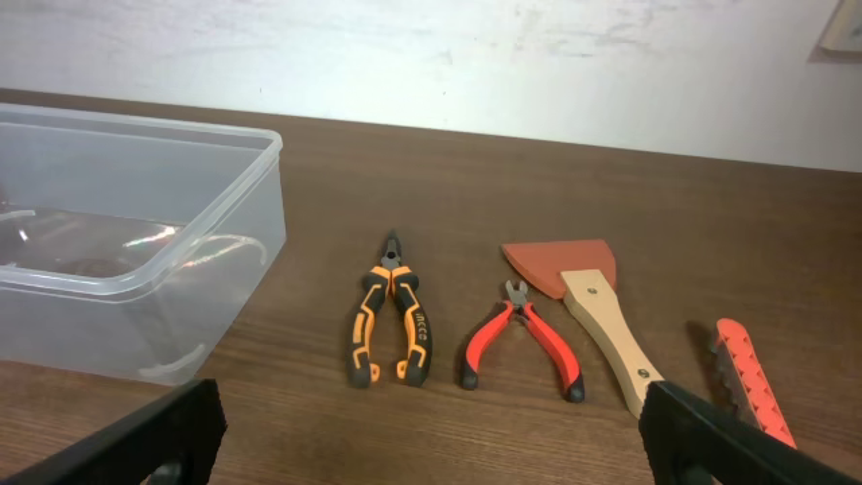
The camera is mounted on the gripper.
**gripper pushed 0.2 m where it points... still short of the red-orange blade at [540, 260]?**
yes

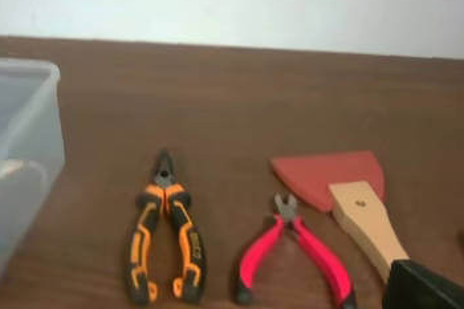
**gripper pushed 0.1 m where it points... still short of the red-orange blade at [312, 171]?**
yes

